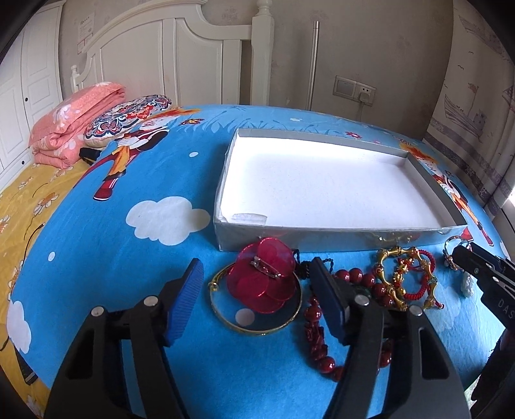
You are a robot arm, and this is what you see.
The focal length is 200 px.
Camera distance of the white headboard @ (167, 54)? About 0.646m from the camera.
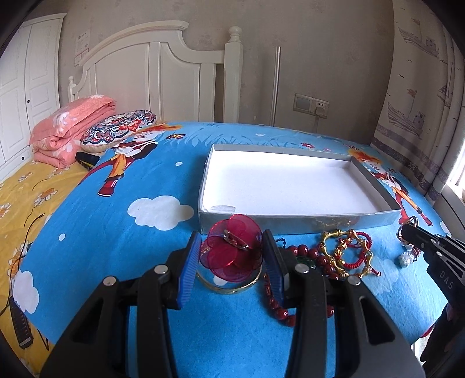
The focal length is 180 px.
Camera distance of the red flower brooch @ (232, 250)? About 0.110m from the camera.
